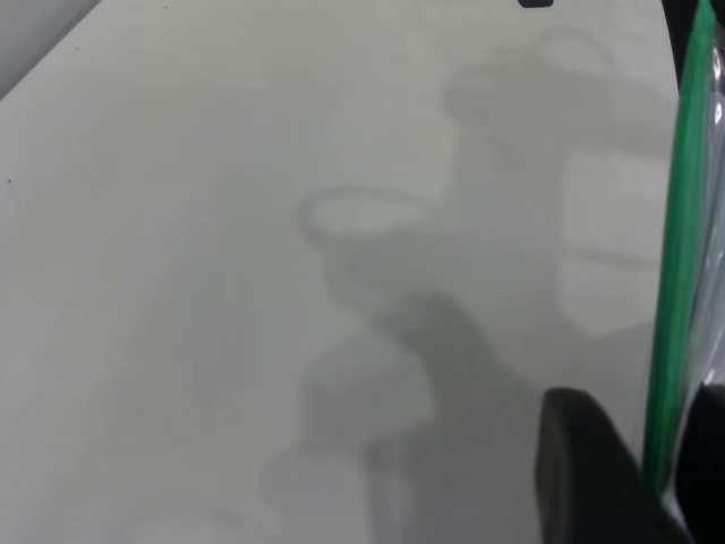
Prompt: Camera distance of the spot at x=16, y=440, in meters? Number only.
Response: 0.240

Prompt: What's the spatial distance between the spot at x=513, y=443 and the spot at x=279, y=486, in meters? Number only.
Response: 0.086

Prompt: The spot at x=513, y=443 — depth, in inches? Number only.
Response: 10.0

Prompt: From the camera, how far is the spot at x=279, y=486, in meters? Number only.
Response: 0.238

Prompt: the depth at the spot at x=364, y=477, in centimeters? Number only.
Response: 24.2

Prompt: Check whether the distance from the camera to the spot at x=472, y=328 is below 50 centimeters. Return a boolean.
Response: true

